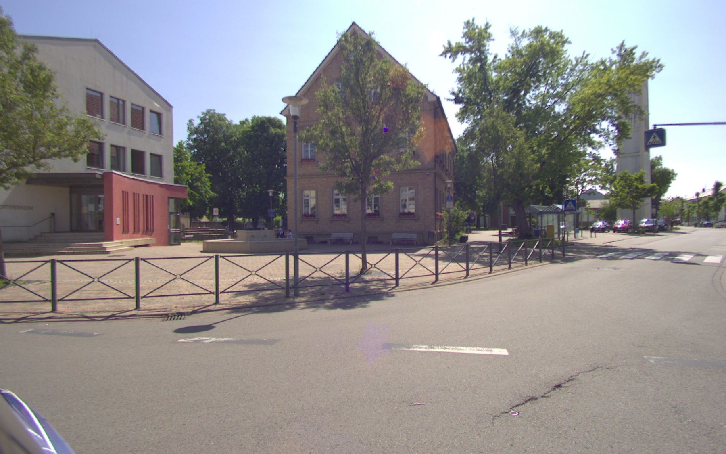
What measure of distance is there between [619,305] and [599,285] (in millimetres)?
3078

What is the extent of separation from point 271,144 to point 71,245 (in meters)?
27.3

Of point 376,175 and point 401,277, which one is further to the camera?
point 376,175

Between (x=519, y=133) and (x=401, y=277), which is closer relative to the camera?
(x=401, y=277)

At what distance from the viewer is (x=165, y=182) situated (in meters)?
32.3

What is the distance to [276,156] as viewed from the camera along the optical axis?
4450cm

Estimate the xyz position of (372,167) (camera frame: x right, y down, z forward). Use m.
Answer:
(0.28, -1.84, 12.70)

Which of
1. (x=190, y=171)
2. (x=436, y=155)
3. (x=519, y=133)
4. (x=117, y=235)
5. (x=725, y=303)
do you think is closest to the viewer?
(x=725, y=303)

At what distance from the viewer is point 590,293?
9.25 metres

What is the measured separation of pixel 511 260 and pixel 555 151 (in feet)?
42.2

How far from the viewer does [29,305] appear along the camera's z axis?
841 centimetres

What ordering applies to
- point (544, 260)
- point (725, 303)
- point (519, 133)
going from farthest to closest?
1. point (519, 133)
2. point (544, 260)
3. point (725, 303)

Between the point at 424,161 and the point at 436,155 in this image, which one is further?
the point at 436,155

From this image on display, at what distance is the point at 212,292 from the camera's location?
992cm

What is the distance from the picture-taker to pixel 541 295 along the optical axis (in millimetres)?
9116

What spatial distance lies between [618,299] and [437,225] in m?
21.7

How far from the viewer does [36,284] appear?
35.8ft

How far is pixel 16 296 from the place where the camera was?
944cm

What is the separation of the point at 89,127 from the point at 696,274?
1845 cm

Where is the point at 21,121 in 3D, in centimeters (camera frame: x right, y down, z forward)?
(-906, -273, 1051)

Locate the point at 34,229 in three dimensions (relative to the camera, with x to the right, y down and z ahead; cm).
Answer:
(-1873, 11, 2269)

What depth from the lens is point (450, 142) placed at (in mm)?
40617

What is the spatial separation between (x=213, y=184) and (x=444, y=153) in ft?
84.4
